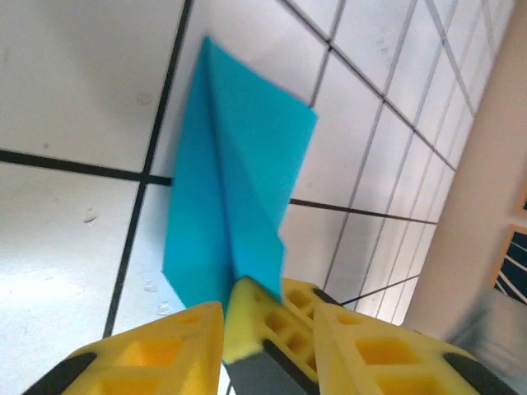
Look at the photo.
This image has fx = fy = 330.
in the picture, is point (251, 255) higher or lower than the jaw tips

higher

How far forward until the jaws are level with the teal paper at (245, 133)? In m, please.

about 0.09 meters

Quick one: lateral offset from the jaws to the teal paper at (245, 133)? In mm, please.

10 millimeters to the left

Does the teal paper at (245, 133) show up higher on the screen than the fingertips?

yes

